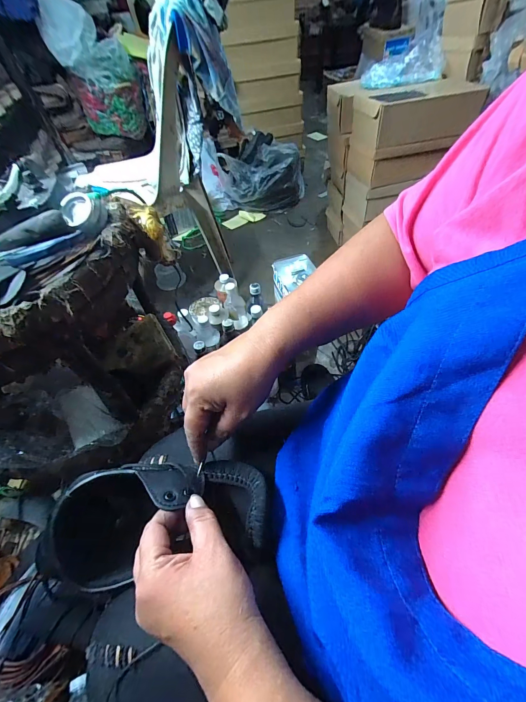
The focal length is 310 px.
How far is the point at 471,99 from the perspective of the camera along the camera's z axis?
84.7 cm

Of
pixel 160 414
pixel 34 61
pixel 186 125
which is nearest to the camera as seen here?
pixel 160 414

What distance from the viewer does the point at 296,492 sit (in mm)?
285

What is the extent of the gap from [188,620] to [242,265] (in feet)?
3.60

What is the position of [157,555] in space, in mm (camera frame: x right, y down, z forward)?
(-75, 146, 220)

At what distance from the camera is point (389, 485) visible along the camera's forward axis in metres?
0.15

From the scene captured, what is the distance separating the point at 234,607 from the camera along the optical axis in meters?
0.20

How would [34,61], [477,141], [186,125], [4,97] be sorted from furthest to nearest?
[34,61], [4,97], [186,125], [477,141]

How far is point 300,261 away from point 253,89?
1.10 meters

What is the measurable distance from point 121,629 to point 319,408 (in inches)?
10.21

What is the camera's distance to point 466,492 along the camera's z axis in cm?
14.7

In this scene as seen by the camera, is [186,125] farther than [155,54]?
Yes

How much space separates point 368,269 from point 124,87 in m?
1.60

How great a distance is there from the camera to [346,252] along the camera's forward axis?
11.91 inches

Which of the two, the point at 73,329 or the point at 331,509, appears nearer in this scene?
the point at 331,509

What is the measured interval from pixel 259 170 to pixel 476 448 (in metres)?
1.55

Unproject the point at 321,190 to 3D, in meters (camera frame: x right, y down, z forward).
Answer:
(0.298, -0.820, 1.579)

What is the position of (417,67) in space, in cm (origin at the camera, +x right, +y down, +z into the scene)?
(51.0, -93.0, 101.7)

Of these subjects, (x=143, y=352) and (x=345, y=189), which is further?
(x=345, y=189)

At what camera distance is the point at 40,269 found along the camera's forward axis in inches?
14.13

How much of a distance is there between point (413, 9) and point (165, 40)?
72.80 inches

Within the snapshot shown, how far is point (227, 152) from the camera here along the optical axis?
5.120 feet

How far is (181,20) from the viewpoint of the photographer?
58.9 centimetres
